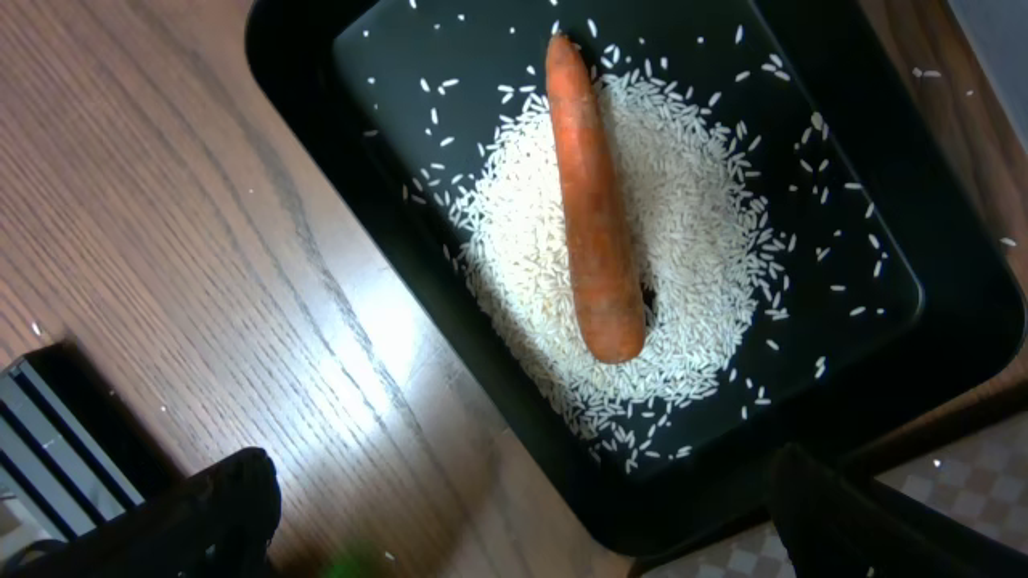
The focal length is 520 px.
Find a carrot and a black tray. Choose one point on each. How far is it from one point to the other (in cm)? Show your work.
Carrot: pixel (604, 280), depth ≈ 21.0 cm
Black tray: pixel (948, 297), depth ≈ 21.6 cm
Difference across the image ≈ 14.5 cm
Depth difference = 21.6 - 21.0 = 0.6 cm
Total distance = √(difference across the image² + depth difference²) = √(14.5² + 0.6²) = 14.5 cm
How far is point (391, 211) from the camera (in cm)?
22.9
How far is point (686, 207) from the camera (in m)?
0.23
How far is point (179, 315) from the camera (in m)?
0.26
